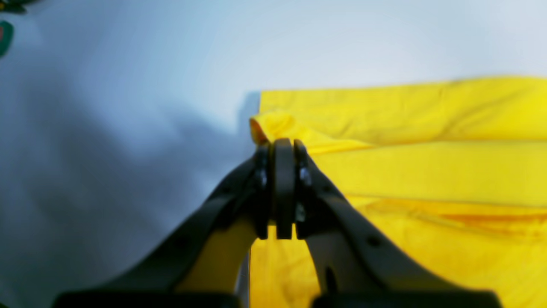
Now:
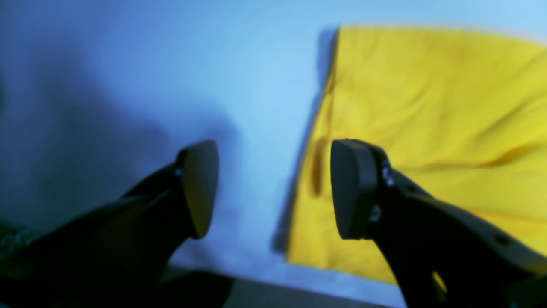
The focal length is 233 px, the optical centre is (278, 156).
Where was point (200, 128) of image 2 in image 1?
[153, 200]
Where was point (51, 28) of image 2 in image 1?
[8, 114]
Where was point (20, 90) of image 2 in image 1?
out of view
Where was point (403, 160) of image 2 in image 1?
hidden
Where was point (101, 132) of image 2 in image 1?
[62, 211]
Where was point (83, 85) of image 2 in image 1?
[42, 167]
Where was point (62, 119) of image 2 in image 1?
[24, 200]
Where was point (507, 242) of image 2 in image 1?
on the gripper
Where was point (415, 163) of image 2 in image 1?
hidden
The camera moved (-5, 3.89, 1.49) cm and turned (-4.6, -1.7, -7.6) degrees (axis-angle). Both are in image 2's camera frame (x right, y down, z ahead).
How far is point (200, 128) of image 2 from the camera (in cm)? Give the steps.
Match in image 1: (153, 200)
Lens distortion: small
Corrected for the turn = (153, 200) rotated by (4.6, 1.7, 7.6) degrees = (159, 164)
Parallax in x = 159 − 200 = -41 px
Pixels from centre = 159 − 278 = -119 px
Depth = (focal length × move right − pixels from centre × move ahead) ÷ parallax = (233 × (-5) − (-119) × 1.49) ÷ (-41) = (-1165 − (-177.31)) ÷ (-41) = -987.69 ÷ (-41) = 24.1 cm
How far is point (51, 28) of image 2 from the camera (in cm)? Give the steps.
Match in image 1: (8, 114)
Lens distortion: too large to triangulate
Estimated depth ≈ 30.5 cm
